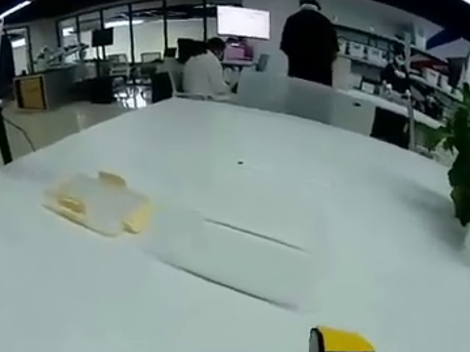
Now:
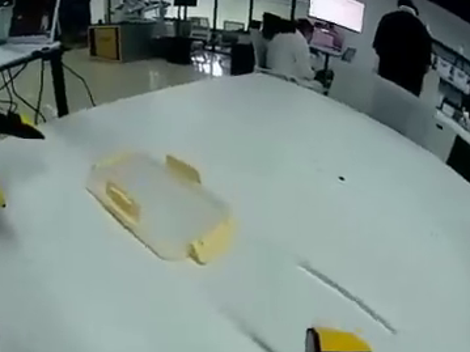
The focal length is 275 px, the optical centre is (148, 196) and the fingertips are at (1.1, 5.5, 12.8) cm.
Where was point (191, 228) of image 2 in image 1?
[123, 213]
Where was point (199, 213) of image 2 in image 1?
[127, 204]
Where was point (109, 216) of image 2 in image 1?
[62, 218]
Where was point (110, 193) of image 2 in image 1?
[62, 202]
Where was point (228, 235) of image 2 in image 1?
[151, 212]
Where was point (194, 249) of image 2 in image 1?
[128, 225]
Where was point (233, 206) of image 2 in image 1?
[151, 196]
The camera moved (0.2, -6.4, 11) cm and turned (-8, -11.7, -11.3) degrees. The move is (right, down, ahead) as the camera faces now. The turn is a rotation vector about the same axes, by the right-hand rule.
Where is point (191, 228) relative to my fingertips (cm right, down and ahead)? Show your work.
In image 1: (123, 213)
Lens distortion: small
Corrected for the turn = (123, 213) rotated by (8, 11.7, 11.3) degrees = (180, 175)
Shift in y = 175 - 228 = -53 px
Pixels from centre = 175 - 196 = -21 px
Depth = (focal length × move down - pixels from centre × move ahead) / shift = (275 × (-6.4) - (-21) × 11) / (-53) = (-1760 - (-231)) / (-53) = -1529 / (-53) = 28.8 cm
Right of the camera = (x - centre x) × depth / focal length = (191 - 148) × 28.8 / 275 = 4.5 cm
Down from the camera = (y - centre y) × depth / focal length = (228 - 196) × 28.8 / 275 = 3.4 cm
Offset = (right, down, depth) - fingertips = (4.5, 3.4, 28.8) - (1.1, 5.5, 12.8) = (3.4, -2.1, 16.0) cm
Is that point where the fingertips would close? no
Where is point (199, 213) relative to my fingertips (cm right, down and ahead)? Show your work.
In image 1: (127, 204)
Lens distortion: small
Corrected for the turn = (127, 204) rotated by (8, 11.7, 11.3) degrees = (186, 167)
Shift in y = 167 - 213 = -46 px
Pixels from centre = 167 - 196 = -29 px
Depth = (focal length × move down - pixels from centre × move ahead) / shift = (275 × (-6.4) - (-29) × 11) / (-46) = (-1760 - (-319)) / (-46) = -1441 / (-46) = 31.3 cm
Right of the camera = (x - centre x) × depth / focal length = (199 - 148) × 31.3 / 275 = 5.8 cm
Down from the camera = (y - centre y) × depth / focal length = (213 - 196) × 31.3 / 275 = 1.9 cm
Offset = (right, down, depth) - fingertips = (5.8, 1.9, 31.3) - (1.1, 5.5, 12.8) = (4.7, -3.6, 18.5) cm
Is that point where the fingertips would close? no
